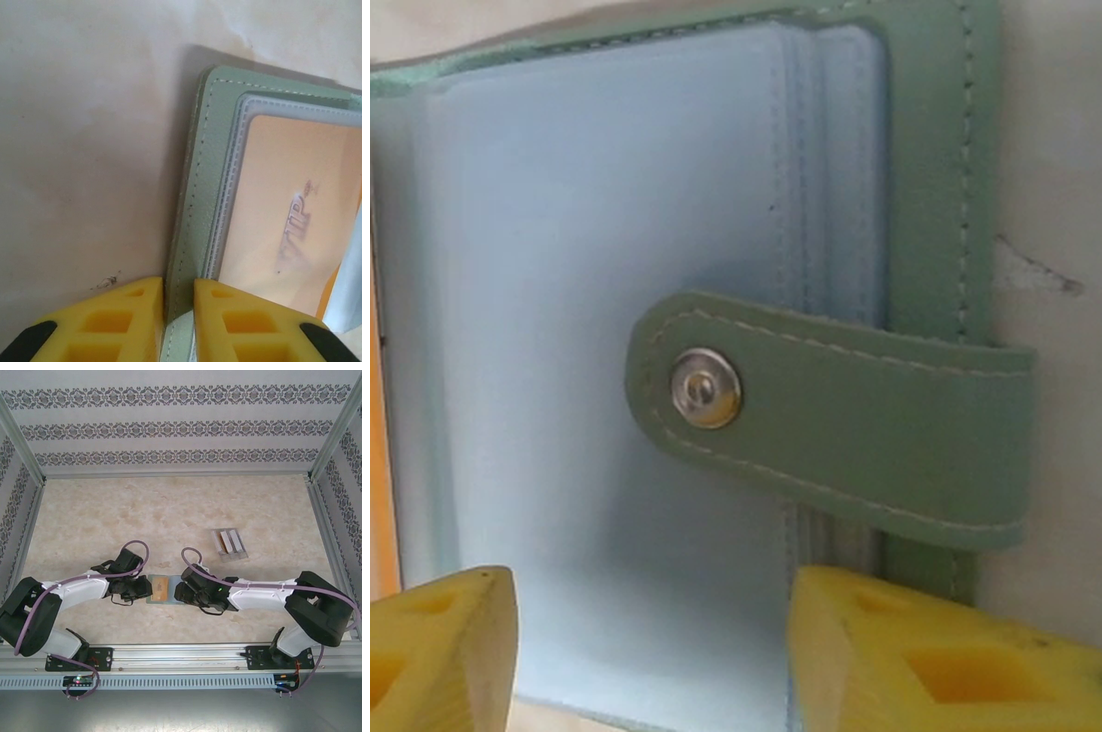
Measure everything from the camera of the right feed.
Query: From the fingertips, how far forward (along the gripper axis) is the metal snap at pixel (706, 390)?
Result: 0.6 centimeters
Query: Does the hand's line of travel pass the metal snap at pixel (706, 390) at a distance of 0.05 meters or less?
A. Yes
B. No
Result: A
